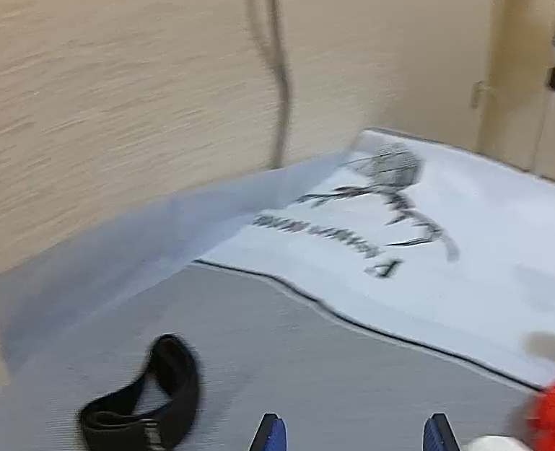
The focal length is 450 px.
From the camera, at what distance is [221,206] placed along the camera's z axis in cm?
32.8

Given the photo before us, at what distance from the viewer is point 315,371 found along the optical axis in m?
0.213

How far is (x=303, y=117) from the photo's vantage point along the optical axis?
39.6 centimetres

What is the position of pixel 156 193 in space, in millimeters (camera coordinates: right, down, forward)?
(-75, -22, 272)

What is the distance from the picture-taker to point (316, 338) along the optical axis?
0.235 m

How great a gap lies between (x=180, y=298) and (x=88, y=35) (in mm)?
161

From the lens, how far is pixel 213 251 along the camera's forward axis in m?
0.316

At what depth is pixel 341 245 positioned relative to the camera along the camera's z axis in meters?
0.320

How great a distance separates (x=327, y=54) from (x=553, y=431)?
1.181ft

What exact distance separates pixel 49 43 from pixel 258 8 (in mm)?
164

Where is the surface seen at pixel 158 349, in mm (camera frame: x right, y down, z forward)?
(-53, 52, 185)

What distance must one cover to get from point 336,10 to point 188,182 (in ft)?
0.731

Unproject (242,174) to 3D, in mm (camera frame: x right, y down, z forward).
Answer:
(-27, -40, 347)

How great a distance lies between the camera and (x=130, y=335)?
9.23 inches

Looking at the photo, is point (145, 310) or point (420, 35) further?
point (420, 35)

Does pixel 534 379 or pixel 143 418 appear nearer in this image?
pixel 143 418

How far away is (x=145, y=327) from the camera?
240mm

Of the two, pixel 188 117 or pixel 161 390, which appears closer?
pixel 161 390

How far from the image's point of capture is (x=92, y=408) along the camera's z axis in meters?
0.156

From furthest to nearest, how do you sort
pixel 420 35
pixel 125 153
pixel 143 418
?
pixel 420 35 → pixel 125 153 → pixel 143 418

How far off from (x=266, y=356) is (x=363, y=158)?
32.0 cm

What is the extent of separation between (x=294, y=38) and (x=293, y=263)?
7.30 inches

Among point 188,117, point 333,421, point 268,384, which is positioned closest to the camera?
point 333,421
